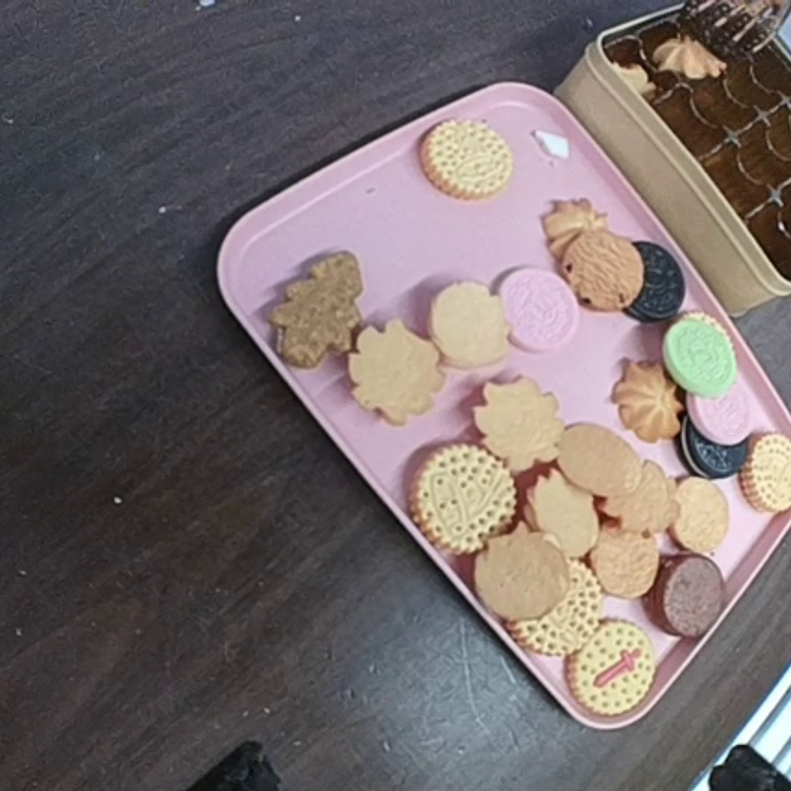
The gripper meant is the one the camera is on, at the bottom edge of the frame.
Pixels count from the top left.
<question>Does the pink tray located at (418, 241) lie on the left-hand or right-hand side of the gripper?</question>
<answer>Hmm, left.</answer>
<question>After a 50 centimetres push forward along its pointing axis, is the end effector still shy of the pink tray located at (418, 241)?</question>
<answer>No.</answer>
